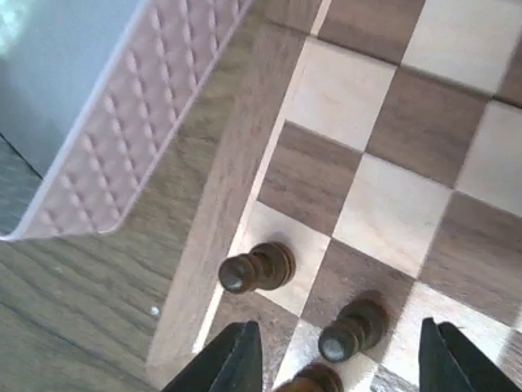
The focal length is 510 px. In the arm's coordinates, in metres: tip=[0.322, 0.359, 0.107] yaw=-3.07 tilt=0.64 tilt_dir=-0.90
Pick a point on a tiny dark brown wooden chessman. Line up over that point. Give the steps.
Tiny dark brown wooden chessman: at (357, 329)
Where the gripper would land: (421, 299)
Gap right in the image: about -0.015 m
Gap up in the image: about -0.007 m
Image right, in the arm's axes = (cos(yaw), sin(yaw)) = (cos(-3.07), sin(-3.07)) = (-0.997, -0.072)
Image up, in the arm's axes = (-sin(yaw), cos(yaw)) = (0.072, -0.997)
Move = gap right * image right + gap up * image up = -0.015 * (-0.997, -0.072) + (-0.007) * (0.072, -0.997) = (0.014, 0.008) m
Goal = tip + move = (0.322, 0.359) + (0.014, 0.008) = (0.336, 0.367) m
Length of the move = sqrt(0.014^2 + 0.008^2) = 0.016 m
Lined up before the move (within 0.02 m)? 0.016 < 0.02, so yes
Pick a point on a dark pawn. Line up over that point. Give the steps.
Dark pawn: at (265, 268)
Where the gripper would land: (421, 299)
Gap right in the image: about -0.047 m
Gap up in the image: about 0.008 m
Image right, in the arm's axes = (cos(yaw), sin(yaw)) = (cos(-3.07), sin(-3.07)) = (-0.997, -0.072)
Image up, in the arm's axes = (-sin(yaw), cos(yaw)) = (0.072, -0.997)
Move = gap right * image right + gap up * image up = -0.047 * (-0.997, -0.072) + 0.008 * (0.072, -0.997) = (0.047, -0.005) m
Goal = tip + move = (0.322, 0.359) + (0.047, -0.005) = (0.369, 0.354) m
Length of the move = sqrt(0.047^2 + (-0.005)^2) = 0.047 m
Lined up before the move (within 0.02 m)? 0.047 >= 0.02, so no
